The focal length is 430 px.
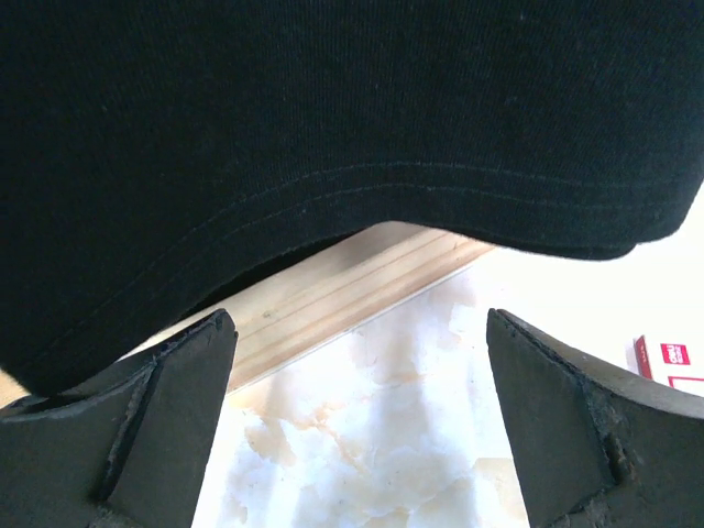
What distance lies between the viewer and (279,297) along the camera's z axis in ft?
0.611

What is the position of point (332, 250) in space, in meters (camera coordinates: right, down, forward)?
(-0.011, -0.006, 0.193)

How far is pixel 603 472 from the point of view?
7.6 centimetres

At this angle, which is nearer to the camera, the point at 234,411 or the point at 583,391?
the point at 583,391

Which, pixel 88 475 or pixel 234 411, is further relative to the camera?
pixel 234 411

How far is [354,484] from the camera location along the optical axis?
188 mm

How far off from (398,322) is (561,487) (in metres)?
0.141

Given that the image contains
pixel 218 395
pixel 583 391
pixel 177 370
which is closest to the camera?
pixel 583 391

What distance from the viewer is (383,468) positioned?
190mm

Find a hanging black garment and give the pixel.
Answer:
[330,110]

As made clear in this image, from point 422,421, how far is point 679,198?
0.140 m

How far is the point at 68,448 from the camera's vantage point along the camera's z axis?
0.217 ft

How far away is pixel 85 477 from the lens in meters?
0.070

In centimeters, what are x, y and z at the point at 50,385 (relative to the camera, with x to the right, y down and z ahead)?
(-6.2, 2.4, 8.5)

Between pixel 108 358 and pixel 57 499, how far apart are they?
3.1cm

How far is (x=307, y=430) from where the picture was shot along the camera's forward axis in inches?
8.04

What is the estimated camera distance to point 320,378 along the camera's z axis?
218mm

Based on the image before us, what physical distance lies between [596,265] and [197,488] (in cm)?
21.9
